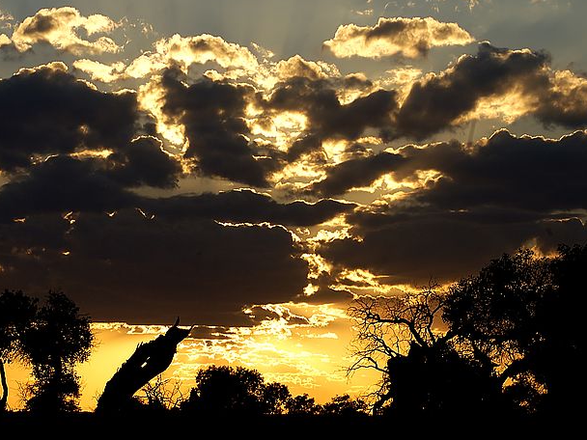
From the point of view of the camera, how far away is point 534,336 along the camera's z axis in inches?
2480

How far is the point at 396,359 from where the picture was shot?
59.9m

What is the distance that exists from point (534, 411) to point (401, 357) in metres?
10.1

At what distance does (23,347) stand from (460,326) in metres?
41.0

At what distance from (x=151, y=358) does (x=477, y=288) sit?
36.2 metres

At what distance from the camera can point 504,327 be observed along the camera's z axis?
2526 inches

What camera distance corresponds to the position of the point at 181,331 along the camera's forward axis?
34862mm

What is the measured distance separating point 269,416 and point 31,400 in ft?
133

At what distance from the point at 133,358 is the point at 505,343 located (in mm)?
36928

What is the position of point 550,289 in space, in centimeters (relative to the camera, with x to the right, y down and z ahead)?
(2014, 551, 6294)

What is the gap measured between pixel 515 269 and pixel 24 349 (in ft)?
150

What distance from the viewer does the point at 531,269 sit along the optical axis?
211 feet

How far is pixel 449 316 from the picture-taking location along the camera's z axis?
64068 millimetres

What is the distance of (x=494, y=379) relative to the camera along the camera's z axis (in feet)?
193

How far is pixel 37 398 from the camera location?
72294 millimetres

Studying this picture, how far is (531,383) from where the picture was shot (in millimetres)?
64502

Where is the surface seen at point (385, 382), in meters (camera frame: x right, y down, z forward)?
(6.79, 12.01, 58.98)

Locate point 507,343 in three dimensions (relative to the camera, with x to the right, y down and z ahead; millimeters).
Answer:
(16937, 9853, 63578)
